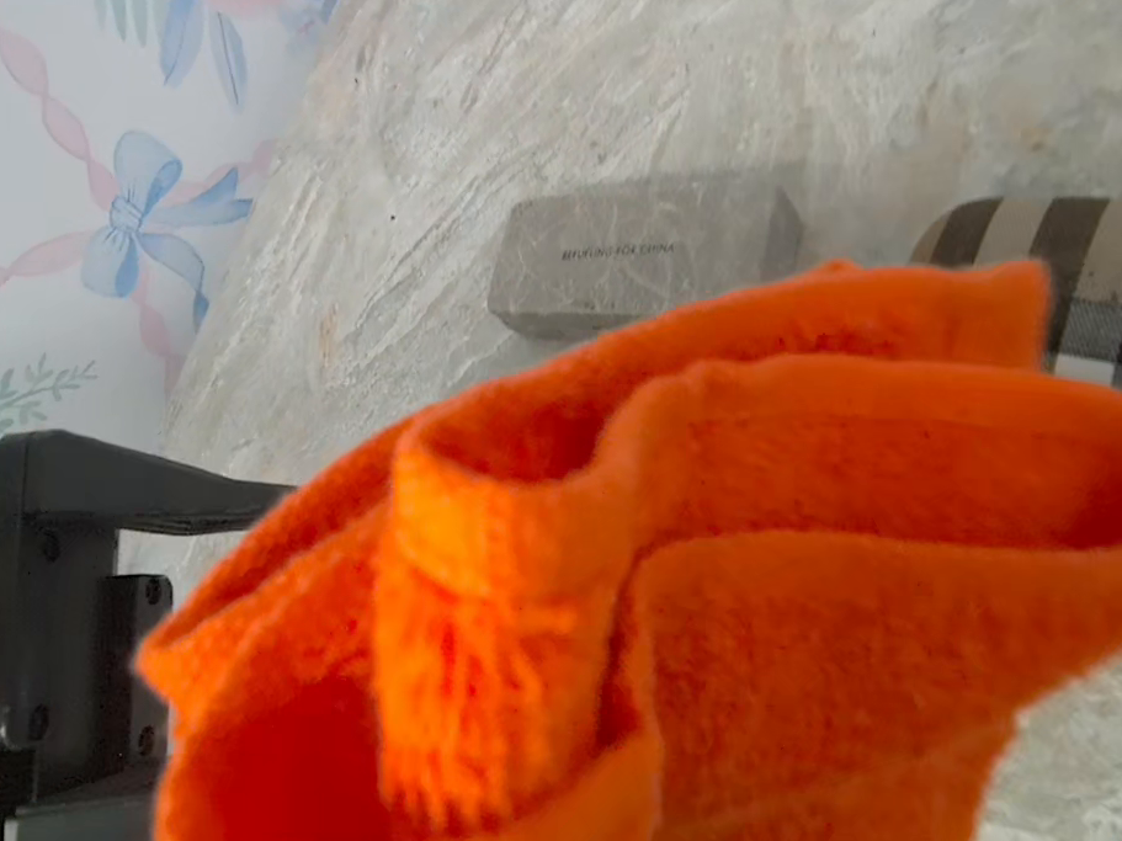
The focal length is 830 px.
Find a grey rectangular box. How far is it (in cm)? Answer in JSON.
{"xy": [611, 253], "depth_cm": 41.6}
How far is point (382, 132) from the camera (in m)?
0.659
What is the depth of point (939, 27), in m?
0.376
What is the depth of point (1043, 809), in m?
0.268
